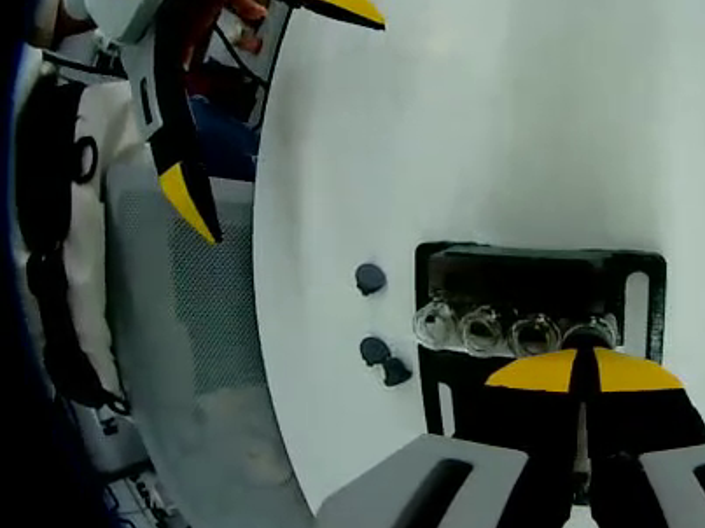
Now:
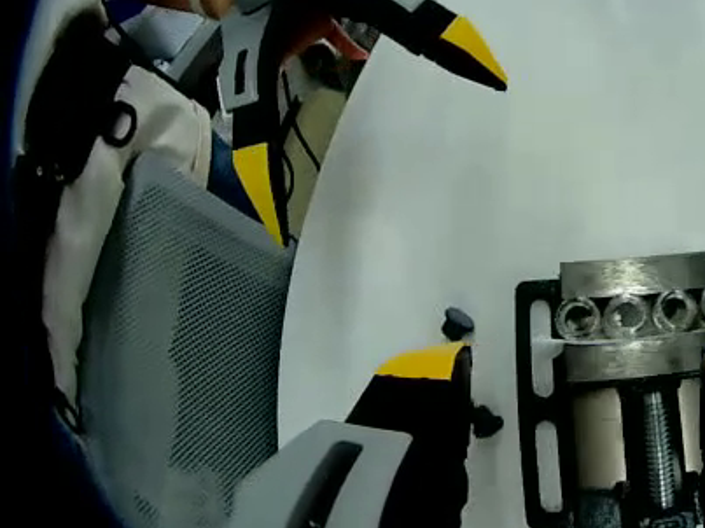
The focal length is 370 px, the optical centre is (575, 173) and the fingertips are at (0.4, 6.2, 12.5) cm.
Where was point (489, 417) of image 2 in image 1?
[400, 369]
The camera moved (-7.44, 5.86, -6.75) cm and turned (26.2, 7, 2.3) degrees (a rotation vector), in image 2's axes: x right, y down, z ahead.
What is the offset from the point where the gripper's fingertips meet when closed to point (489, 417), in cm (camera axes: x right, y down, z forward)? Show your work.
Match in image 1: (400, 369)
Lens distortion: too large to triangulate
Depth ≈ 16.4 cm
Right of the camera ≈ -4.7 cm
Down from the camera ≈ 13.2 cm
From the fingertips = (right, down, depth) - fingertips = (-4.7, 13.2, 16.4) - (0.4, 6.2, 12.5) = (-5.1, 7.0, 3.9) cm
Is that point where the fingertips would close? no
